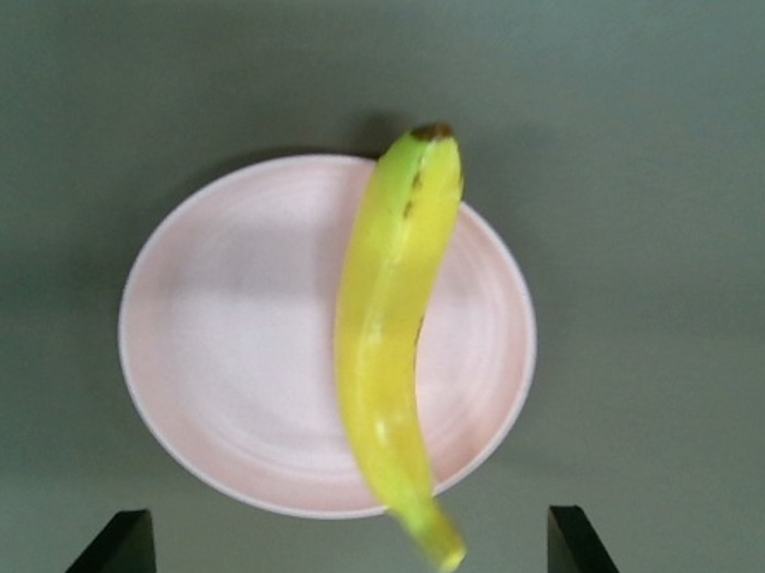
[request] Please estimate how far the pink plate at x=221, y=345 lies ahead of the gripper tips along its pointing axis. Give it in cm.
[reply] 17.3
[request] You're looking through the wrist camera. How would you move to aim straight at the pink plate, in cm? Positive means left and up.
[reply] (7.5, 0.5)
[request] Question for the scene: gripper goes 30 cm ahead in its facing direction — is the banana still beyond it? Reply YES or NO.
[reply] NO.
